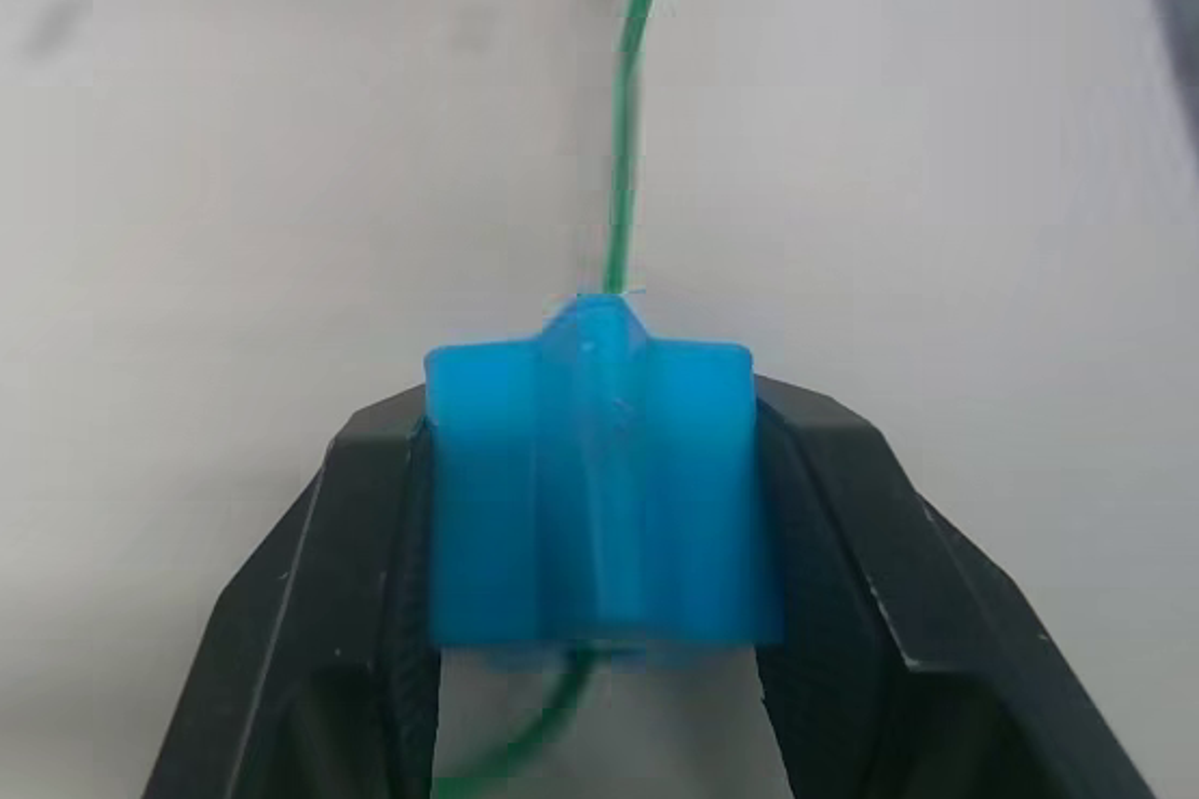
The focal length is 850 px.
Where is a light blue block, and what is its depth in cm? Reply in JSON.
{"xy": [601, 521], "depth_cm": 7.4}
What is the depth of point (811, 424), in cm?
7.6
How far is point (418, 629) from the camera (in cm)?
7.0
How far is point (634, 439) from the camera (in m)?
0.077
